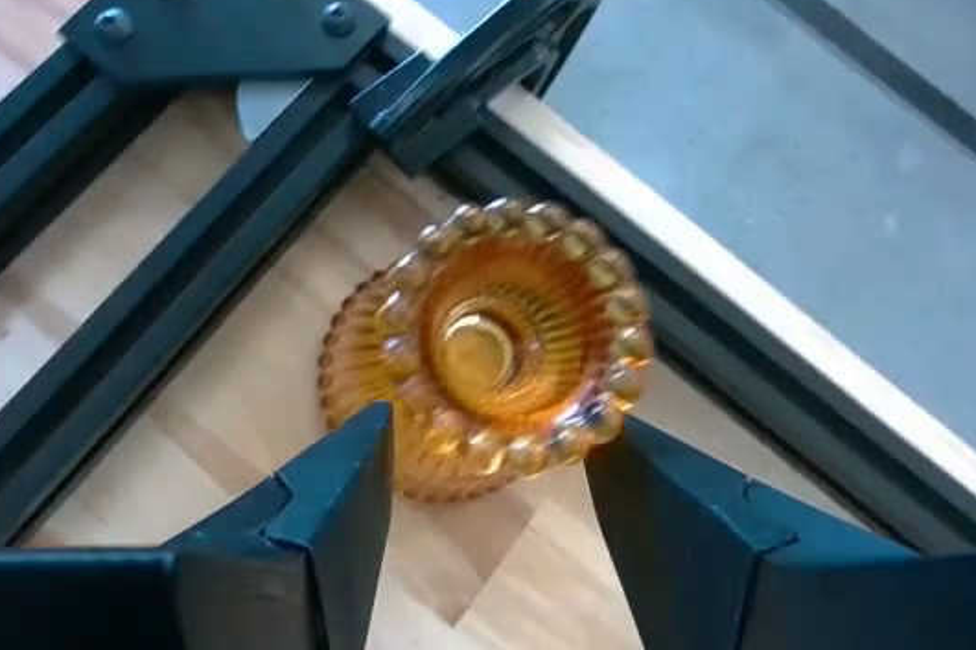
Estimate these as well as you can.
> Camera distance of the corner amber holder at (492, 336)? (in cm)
about 10.5 cm
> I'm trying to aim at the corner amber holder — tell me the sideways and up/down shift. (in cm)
left by 0.1 cm, up by 1.8 cm
